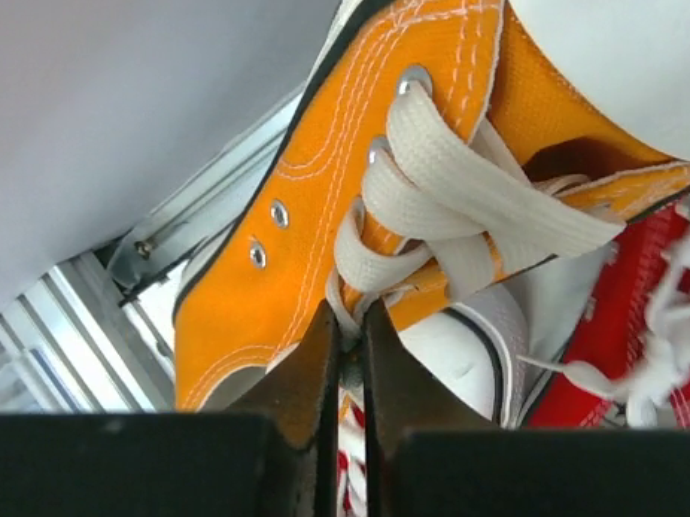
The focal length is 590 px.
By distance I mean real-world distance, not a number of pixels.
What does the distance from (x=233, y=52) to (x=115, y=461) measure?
0.200 m

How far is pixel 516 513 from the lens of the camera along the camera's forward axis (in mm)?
31

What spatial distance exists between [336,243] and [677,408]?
130 millimetres

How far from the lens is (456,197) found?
0.103 meters

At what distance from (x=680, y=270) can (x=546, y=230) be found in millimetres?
90

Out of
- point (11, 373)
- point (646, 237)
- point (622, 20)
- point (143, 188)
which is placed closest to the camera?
point (622, 20)

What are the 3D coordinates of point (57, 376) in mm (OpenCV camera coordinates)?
(-186, 76, 382)

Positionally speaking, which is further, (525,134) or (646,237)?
(646,237)

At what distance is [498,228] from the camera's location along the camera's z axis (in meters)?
0.109

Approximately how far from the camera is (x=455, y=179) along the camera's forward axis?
3.95 inches

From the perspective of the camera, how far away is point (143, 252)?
0.366 meters

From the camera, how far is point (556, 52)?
0.091 m

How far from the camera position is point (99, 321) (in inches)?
14.03

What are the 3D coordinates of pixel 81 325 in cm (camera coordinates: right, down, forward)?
(-16.1, 4.1, 36.0)

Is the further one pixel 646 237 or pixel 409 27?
pixel 646 237

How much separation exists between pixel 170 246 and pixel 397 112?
28.0cm

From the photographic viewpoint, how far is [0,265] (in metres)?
0.294

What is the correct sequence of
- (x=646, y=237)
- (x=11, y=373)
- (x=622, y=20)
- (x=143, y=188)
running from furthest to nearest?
(x=11, y=373) > (x=143, y=188) > (x=646, y=237) > (x=622, y=20)

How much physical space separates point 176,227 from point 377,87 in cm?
26.7

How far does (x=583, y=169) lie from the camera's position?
4.23 inches

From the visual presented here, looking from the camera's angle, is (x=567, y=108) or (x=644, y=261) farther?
(x=644, y=261)

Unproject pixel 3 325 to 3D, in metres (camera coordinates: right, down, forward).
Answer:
(-0.224, 0.044, 0.386)

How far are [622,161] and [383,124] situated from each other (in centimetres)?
4.5
